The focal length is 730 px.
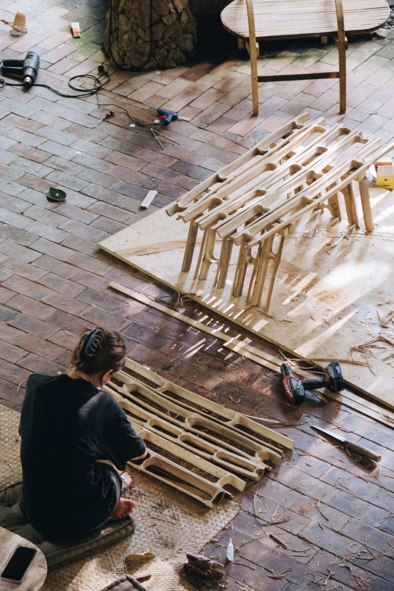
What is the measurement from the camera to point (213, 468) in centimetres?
363

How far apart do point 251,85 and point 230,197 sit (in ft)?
6.41

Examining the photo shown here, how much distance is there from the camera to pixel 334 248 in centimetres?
507

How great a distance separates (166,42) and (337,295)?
3501mm

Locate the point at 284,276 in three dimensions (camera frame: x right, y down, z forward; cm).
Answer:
(58, -12, 486)

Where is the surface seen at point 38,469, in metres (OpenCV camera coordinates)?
(-0.63, 0.69, 2.90)

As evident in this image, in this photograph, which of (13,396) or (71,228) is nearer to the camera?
(13,396)

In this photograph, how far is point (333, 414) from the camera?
4.01 metres

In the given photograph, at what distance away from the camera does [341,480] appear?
366 centimetres

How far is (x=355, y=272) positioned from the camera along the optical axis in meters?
4.88

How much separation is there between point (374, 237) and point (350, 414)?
1.61 metres

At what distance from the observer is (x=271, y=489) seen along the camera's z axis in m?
3.60

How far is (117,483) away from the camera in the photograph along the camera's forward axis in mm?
3268

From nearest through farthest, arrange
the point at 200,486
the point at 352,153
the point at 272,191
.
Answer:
the point at 200,486, the point at 272,191, the point at 352,153

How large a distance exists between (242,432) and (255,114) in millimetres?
3465

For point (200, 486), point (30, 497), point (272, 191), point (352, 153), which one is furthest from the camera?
point (352, 153)

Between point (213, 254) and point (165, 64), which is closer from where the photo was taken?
point (213, 254)

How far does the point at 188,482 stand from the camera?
3599 mm

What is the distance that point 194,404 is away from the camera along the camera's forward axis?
13.2ft

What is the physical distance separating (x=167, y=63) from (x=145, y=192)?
1.99 metres

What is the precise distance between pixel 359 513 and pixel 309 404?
737mm

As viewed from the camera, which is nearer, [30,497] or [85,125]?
[30,497]

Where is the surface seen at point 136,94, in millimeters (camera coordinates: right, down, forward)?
(-548, -1824, 6686)
